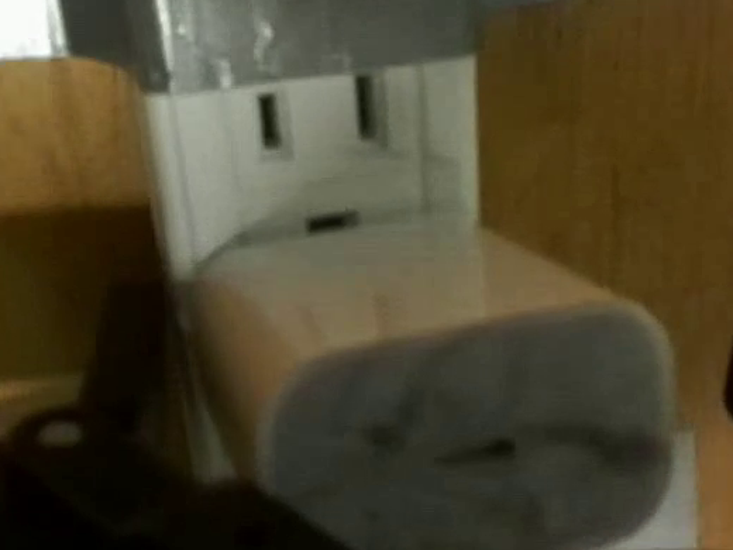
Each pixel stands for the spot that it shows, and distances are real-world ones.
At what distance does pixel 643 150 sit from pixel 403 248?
0.062m

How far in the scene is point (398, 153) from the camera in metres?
0.138

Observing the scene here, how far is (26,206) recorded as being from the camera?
0.154 meters

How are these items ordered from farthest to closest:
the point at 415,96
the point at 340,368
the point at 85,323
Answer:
the point at 85,323
the point at 415,96
the point at 340,368

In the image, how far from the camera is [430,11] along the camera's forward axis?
13.3 centimetres

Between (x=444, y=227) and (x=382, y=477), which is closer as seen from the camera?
(x=382, y=477)

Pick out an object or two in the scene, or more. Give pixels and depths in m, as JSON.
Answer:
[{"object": "taped white plastic adapter bar", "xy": [310, 155], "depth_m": 0.135}]

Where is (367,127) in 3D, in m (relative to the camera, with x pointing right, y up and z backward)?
(0.000, 0.019, -0.138)

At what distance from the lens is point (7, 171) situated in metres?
0.151

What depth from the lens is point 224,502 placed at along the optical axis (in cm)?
9.3

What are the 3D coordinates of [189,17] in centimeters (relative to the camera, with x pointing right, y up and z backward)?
(-2.2, 3.1, -12.4)

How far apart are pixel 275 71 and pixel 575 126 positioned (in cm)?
6.4

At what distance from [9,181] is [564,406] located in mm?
87

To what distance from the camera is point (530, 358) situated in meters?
0.122

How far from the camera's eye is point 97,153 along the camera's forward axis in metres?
0.154

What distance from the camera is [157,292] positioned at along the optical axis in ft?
0.488

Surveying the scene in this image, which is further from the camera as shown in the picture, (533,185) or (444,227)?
(533,185)
